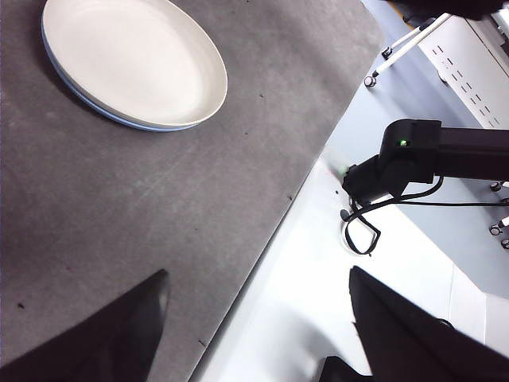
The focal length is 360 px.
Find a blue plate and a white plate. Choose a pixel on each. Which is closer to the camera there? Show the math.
Blue plate: pixel (79, 94), depth ≈ 35.5 cm
White plate: pixel (130, 60), depth ≈ 42.1 cm
Compare the depths: 35.5 < 42.1
Closer: blue plate
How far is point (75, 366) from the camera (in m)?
0.07
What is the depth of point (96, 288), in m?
0.32
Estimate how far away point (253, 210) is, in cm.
44.8
